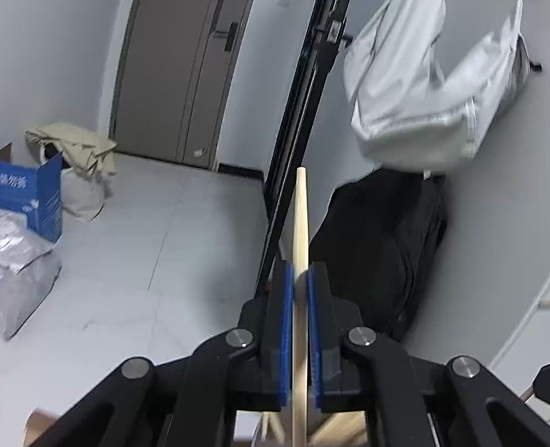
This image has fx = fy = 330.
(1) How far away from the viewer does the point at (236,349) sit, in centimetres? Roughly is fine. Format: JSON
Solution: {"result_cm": 8}
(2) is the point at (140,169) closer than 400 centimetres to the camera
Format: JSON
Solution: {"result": true}
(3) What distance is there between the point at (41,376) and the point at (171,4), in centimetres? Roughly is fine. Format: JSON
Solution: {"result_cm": 212}
